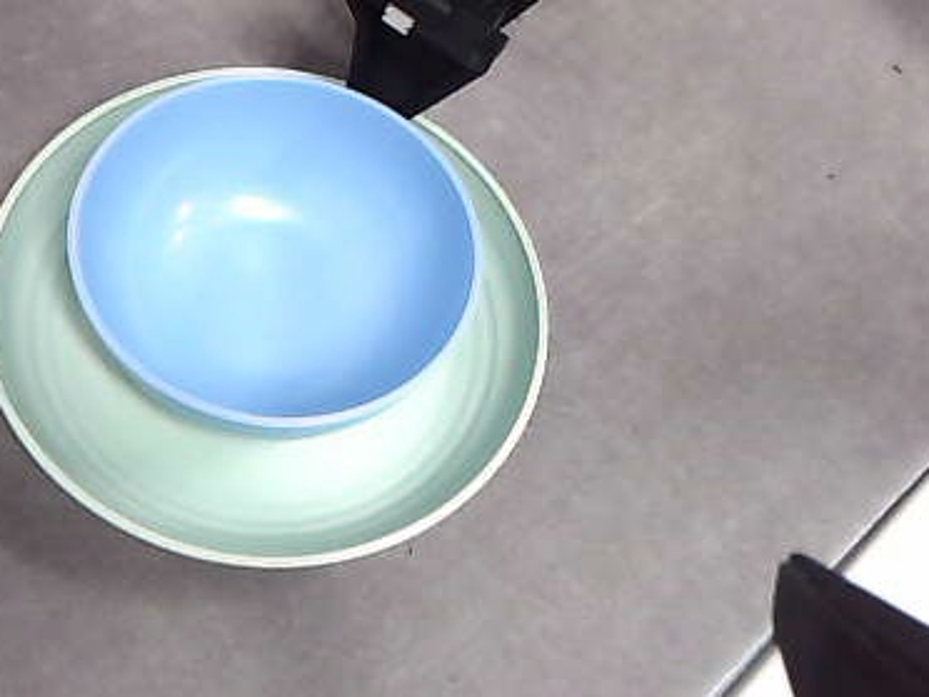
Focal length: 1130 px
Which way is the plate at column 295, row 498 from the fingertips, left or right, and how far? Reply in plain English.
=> Should be 2.3 cm left.
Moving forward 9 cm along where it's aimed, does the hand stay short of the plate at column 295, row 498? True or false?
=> true
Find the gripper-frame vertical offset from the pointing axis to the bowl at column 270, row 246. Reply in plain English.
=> You'd move 5.2 cm down.
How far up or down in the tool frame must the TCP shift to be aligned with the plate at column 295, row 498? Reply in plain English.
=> Move the gripper 11.4 cm down.
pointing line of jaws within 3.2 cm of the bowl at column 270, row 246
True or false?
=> false
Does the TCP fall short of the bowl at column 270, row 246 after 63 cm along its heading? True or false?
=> false
